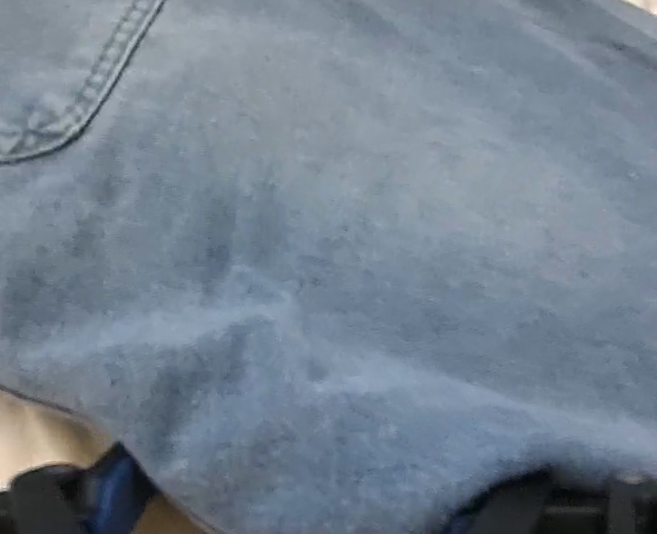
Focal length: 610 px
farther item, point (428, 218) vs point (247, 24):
point (247, 24)
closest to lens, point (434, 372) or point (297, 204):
point (434, 372)
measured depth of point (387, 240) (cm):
17.3
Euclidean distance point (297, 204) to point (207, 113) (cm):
4.8
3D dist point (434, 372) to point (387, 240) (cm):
4.1
